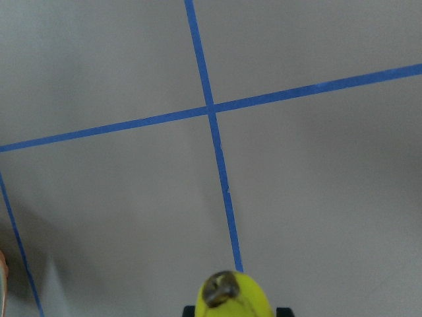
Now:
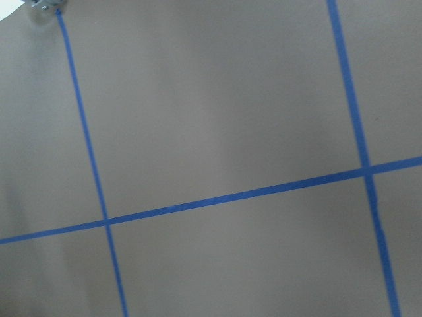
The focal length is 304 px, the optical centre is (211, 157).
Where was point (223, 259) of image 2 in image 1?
out of view
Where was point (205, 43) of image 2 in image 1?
out of view
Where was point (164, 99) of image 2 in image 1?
out of view
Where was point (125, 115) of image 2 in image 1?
out of view
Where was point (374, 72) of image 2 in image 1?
out of view
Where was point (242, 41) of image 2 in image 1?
out of view
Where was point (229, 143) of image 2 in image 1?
out of view
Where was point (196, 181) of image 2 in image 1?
out of view
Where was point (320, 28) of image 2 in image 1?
out of view
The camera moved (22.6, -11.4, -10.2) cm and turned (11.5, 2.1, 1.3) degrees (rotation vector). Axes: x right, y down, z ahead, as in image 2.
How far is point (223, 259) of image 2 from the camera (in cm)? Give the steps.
Match in image 1: out of view, so can't triangulate
Estimated depth ≈ 39.7 cm
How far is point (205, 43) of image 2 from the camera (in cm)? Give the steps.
Match in image 1: out of view, so can't triangulate
Estimated depth ≈ 39.4 cm
